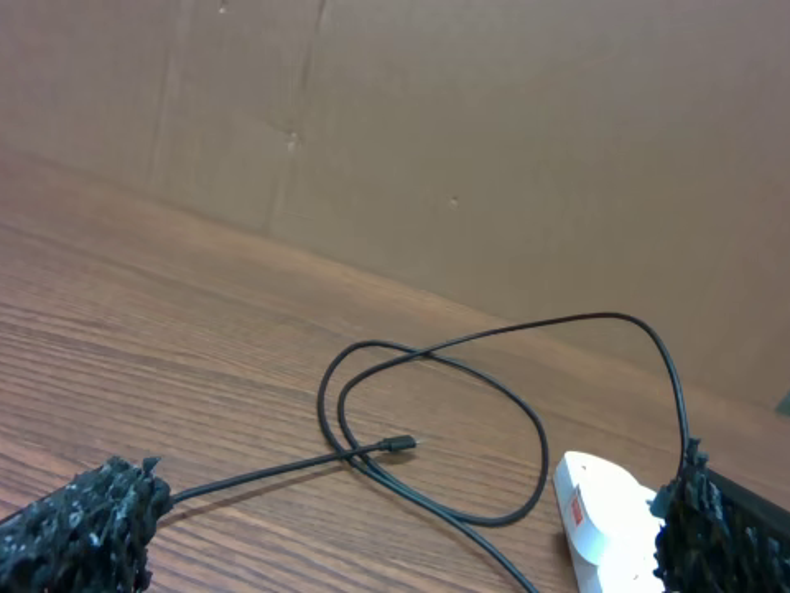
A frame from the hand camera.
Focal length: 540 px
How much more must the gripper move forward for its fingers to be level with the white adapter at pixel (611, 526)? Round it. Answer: 15cm
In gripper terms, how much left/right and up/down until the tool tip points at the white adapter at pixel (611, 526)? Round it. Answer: right 11cm, down 18cm
